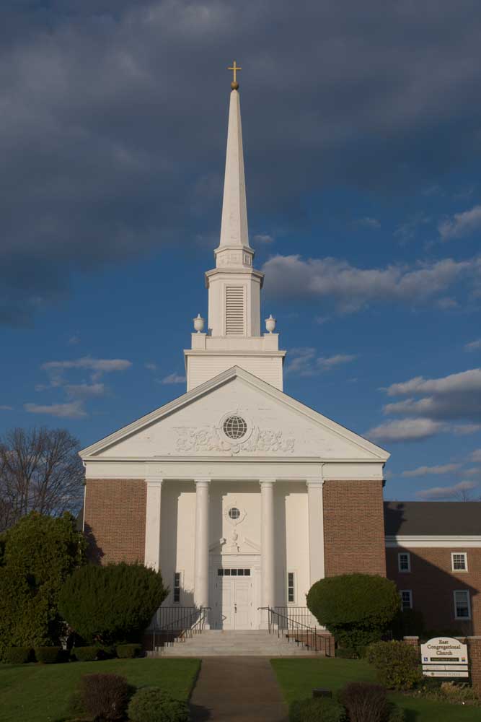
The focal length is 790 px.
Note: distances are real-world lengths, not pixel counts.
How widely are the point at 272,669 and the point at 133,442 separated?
44.5ft

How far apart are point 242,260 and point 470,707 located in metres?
28.2

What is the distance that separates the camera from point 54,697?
20.7 m

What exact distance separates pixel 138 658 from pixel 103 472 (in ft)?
29.8

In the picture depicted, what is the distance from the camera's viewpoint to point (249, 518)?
120 ft

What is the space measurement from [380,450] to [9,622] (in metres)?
17.0

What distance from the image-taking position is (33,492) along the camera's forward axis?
60062 millimetres

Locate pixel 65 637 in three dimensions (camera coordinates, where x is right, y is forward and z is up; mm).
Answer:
(-6828, 30922, -10776)

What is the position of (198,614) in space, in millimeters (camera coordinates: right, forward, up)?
(-1747, 33156, -10590)

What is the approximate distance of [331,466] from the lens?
35500 millimetres

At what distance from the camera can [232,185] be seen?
46.1m

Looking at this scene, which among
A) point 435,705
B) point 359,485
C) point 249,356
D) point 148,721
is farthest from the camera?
point 249,356

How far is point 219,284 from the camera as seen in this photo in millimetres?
43219

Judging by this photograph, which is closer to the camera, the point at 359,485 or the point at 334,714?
the point at 334,714

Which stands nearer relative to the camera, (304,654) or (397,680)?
(397,680)

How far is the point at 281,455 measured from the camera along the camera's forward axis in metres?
35.6

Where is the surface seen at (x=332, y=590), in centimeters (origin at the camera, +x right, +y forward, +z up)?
(357, 3094, -895)

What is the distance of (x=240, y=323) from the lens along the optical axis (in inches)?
1683

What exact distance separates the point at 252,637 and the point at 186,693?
10.6 m

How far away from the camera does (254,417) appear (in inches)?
1420

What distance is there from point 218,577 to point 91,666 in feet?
35.6

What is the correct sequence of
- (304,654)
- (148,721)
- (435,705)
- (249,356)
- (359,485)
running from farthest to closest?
(249,356) → (359,485) → (304,654) → (435,705) → (148,721)
